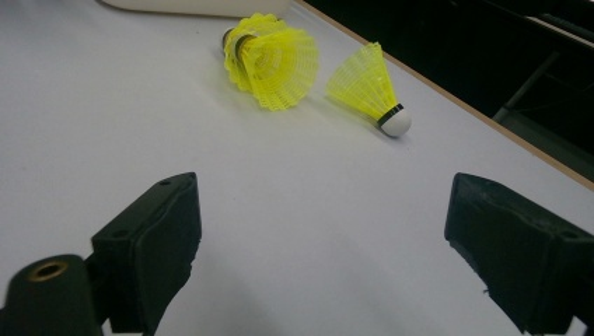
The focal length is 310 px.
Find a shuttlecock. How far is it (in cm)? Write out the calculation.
Pixel: (271, 49)
Edge pixels: (233, 28), (308, 88)
Apparent size = √((308 − 233)² + (88 − 28)²) = 96 px
Physical size ≈ 8.3 cm
Distance from the camera = focal length × physical size ÷ apparent size = 310 × 8.3 ÷ 96 = 26.8 cm
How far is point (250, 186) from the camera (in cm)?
18.5
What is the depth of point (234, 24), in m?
0.368
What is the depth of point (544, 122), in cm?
141.9
